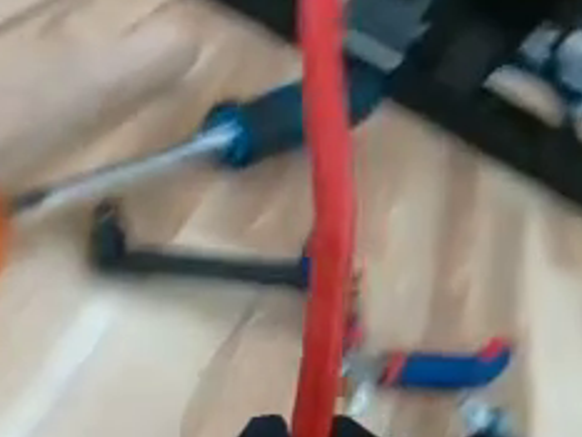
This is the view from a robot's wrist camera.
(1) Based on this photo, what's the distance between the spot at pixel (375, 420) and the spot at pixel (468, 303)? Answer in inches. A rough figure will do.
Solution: 5 inches
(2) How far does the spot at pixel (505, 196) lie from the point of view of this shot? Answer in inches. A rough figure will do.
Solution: 20 inches
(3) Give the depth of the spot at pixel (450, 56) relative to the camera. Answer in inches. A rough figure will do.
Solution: 21 inches
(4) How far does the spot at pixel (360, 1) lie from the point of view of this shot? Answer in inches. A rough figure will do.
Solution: 23 inches
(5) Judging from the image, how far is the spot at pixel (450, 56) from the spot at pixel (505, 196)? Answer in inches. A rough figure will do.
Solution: 4 inches
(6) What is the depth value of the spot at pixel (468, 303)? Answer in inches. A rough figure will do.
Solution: 16 inches
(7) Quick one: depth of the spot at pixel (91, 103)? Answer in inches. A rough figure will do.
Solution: 15 inches
